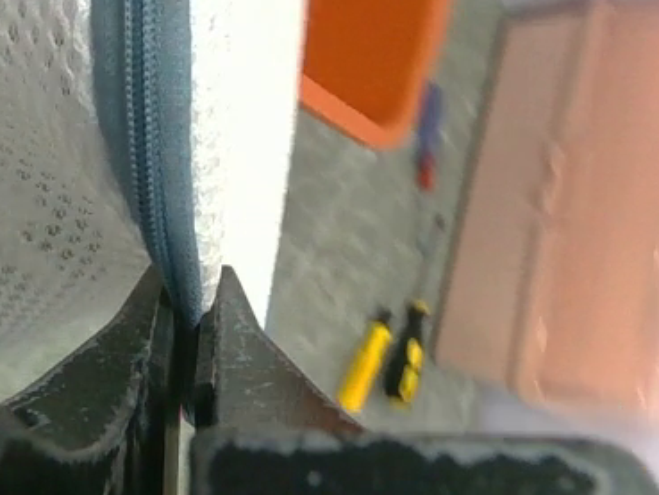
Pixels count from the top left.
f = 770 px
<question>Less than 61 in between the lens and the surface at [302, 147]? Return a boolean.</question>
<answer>True</answer>
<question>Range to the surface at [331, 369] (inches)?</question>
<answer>27.2</answer>
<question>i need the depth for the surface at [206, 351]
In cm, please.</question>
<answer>9.8</answer>
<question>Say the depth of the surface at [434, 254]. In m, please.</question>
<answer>0.826</answer>
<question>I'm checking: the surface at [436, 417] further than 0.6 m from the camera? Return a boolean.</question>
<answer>True</answer>
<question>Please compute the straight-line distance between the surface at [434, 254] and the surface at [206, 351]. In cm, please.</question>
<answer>73.9</answer>
